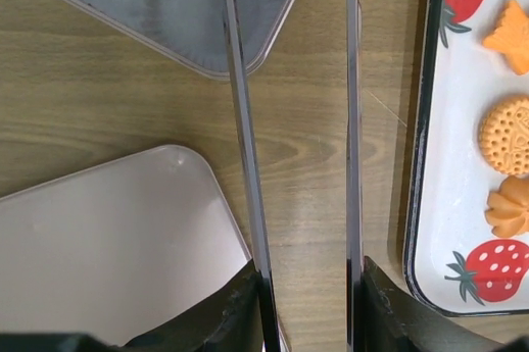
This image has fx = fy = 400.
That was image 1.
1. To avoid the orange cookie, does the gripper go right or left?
Left.
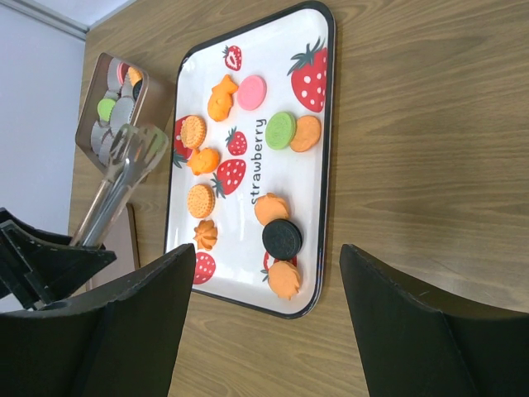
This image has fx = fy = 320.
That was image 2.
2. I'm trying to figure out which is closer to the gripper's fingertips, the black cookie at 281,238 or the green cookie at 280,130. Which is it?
The black cookie.
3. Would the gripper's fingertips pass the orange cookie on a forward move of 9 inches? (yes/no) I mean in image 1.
Yes.
